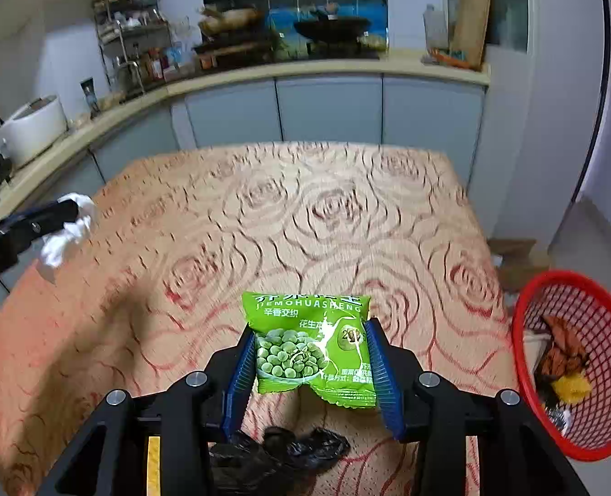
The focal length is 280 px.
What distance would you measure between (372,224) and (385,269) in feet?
0.209

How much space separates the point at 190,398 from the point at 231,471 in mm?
71

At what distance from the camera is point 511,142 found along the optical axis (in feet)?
2.116

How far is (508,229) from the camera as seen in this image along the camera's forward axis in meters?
0.804

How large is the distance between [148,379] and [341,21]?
44.88 inches

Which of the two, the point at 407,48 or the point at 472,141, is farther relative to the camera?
the point at 407,48

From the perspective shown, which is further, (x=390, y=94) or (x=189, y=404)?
(x=390, y=94)

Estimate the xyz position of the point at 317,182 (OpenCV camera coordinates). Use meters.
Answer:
(0.015, -0.083, 0.353)

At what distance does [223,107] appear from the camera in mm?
918

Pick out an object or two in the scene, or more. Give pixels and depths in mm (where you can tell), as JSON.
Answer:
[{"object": "black bag", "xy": [270, 456], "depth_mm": 105}, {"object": "red basket", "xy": [607, 415]}, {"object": "green pea snack packet", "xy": [311, 347], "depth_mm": 106}]

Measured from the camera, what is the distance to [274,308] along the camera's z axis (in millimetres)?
113

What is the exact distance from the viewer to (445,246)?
0.248 meters

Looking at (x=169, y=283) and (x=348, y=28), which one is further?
(x=348, y=28)

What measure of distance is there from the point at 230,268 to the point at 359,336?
17.5cm

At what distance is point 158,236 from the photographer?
0.307 metres

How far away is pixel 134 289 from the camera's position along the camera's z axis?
0.807 ft

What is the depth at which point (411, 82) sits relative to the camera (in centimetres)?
77.4

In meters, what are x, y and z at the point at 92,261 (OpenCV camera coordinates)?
(-0.280, 0.014, 0.290)
